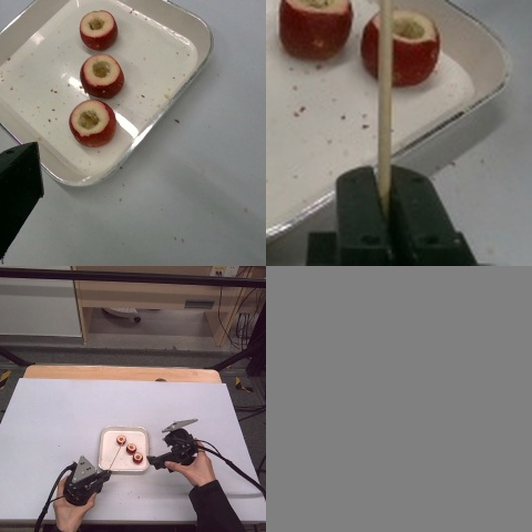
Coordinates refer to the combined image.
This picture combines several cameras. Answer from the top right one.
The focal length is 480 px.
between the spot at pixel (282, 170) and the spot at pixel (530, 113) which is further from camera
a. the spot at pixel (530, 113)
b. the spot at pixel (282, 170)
a. the spot at pixel (530, 113)

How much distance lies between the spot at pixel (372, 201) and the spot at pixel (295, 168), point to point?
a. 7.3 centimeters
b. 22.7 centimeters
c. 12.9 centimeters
a. 7.3 centimeters

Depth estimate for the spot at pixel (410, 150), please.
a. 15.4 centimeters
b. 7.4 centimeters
a. 15.4 centimeters

